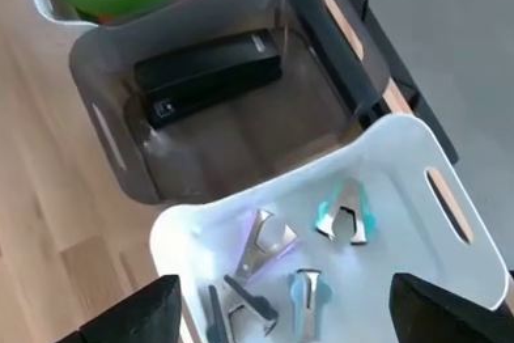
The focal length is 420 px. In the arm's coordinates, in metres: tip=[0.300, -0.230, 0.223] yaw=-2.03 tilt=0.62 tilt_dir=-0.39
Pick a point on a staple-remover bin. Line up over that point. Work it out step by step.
Staple-remover bin: pixel (283, 296)
Spot straight below the gripper: (279, 317)
Offset right in the image ≈ 0.002 m
Offset up in the image ≈ 0.016 m
Image right, in the arm's axes = (cos(yaw), sin(yaw)) = (cos(-2.03), sin(-2.03)) = (-0.443, -0.896)
Image up, in the arm's axes = (-sin(yaw), cos(yaw)) = (0.896, -0.443)
Move = offset right × image right + offset up × image up = 0.002 × (-0.443, -0.896) + 0.016 × (0.896, -0.443) = (0.013, -0.009) m
Goal = tip + move = (0.300, -0.230) + (0.013, -0.009) = (0.313, -0.239) m
Length of the move = √(0.013² + (-0.009)²) = 0.016 m
Lined up before the move (within 0.02 m)? 0.016 < 0.02, so yes
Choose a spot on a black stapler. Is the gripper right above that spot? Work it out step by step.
Black stapler: pixel (205, 72)
Spot straight below the gripper: (279, 317)
Offset right in the image ≈ -0.055 m
Offset up in the image ≈ 0.181 m
Image right, in the arm's axes = (cos(yaw), sin(yaw)) = (cos(-2.03), sin(-2.03)) = (-0.443, -0.896)
Image up, in the arm's axes = (-sin(yaw), cos(yaw)) = (0.896, -0.443)
Move = offset right × image right + offset up × image up = -0.055 × (-0.443, -0.896) + 0.181 × (0.896, -0.443) = (0.187, -0.031) m
Goal = tip + move = (0.300, -0.230) + (0.187, -0.031) = (0.487, -0.261) m
Length of the move = √(0.187² + (-0.031)²) = 0.190 m
Lined up (within 0.02 m)? 0.190 ≥ 0.02, so no
